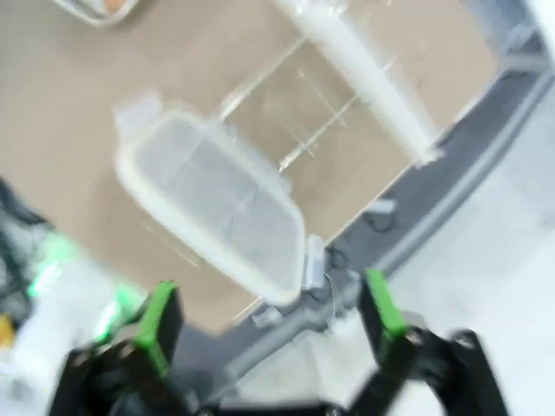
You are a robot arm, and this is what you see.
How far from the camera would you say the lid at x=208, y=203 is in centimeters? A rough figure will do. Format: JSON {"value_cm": 24}
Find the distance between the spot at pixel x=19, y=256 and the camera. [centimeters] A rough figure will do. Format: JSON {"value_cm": 48}
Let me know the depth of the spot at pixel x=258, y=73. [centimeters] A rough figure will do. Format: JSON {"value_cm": 31}
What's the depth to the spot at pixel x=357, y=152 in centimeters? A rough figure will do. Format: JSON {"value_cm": 36}
